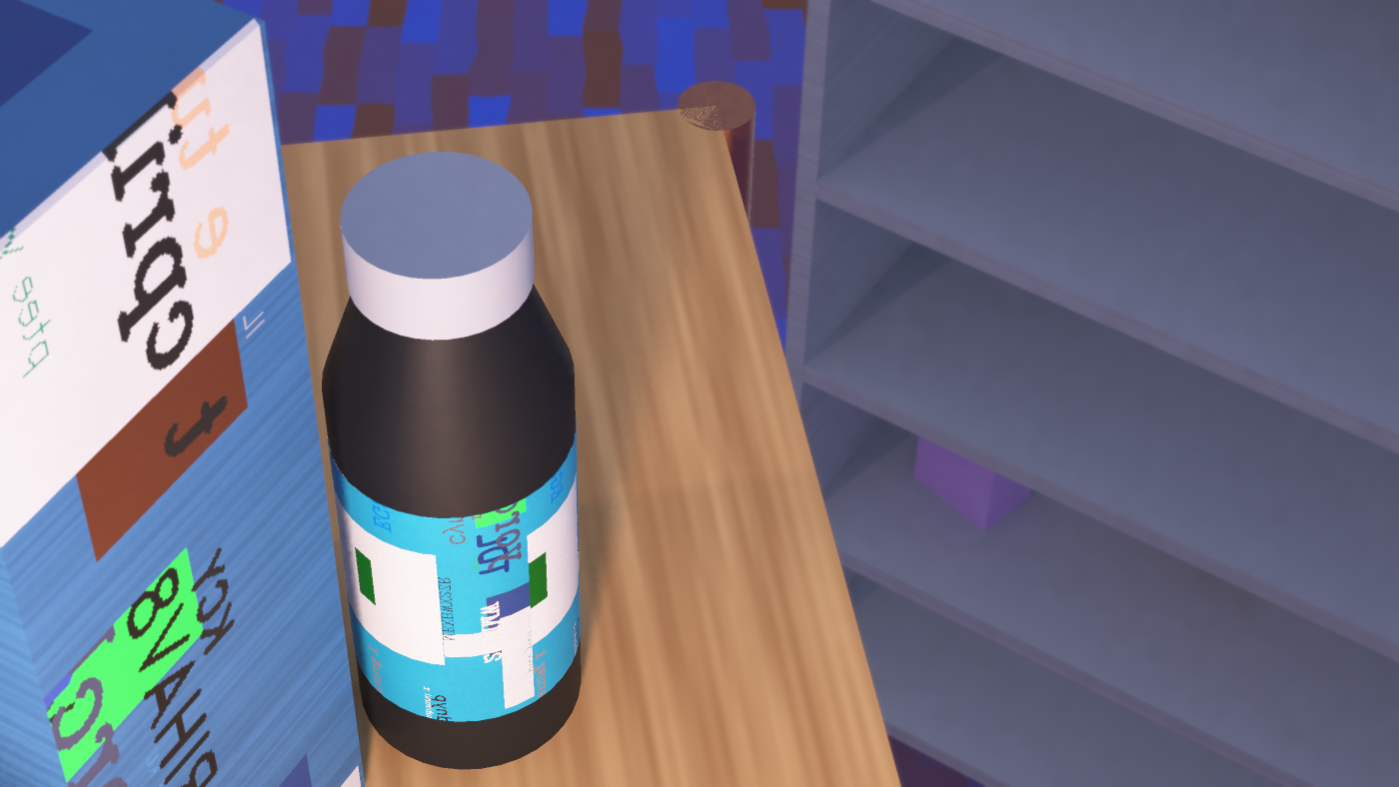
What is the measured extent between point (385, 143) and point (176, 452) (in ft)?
0.795

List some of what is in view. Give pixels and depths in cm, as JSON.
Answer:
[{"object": "bottle", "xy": [454, 465], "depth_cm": 39.8}]

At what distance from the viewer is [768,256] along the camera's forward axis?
2.335 metres

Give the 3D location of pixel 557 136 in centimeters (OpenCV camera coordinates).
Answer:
(-3.4, -6.1, 58.4)

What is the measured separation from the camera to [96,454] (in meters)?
0.330

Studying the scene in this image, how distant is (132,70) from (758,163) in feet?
6.964

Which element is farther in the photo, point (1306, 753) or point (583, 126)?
point (1306, 753)

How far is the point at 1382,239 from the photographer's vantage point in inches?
62.11

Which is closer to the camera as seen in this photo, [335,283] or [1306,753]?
[335,283]

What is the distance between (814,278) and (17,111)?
137.5 cm

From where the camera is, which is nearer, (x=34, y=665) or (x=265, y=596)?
(x=34, y=665)

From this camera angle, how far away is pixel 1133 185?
5.279ft

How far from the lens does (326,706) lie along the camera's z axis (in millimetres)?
425

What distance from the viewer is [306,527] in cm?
39.3

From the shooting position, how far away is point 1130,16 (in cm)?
145.3

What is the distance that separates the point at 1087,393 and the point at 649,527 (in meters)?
1.248

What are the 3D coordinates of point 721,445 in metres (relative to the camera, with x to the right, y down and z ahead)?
(0.005, 0.011, 0.516)

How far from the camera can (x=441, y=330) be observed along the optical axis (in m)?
0.384
